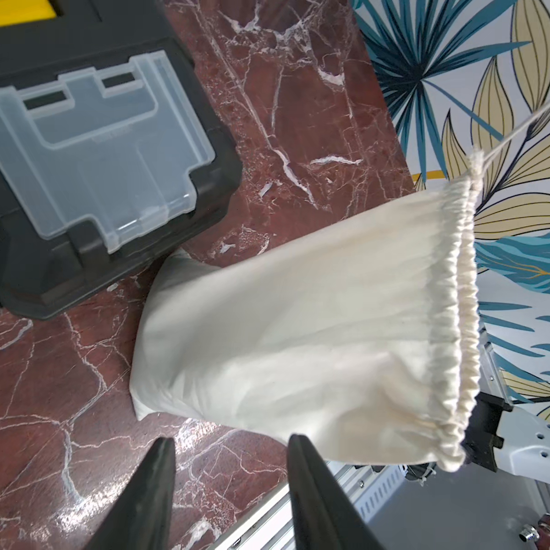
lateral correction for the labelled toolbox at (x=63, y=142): Left
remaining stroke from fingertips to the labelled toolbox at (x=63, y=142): 14cm
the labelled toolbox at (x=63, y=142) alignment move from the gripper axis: Left: 10cm, up: 7cm
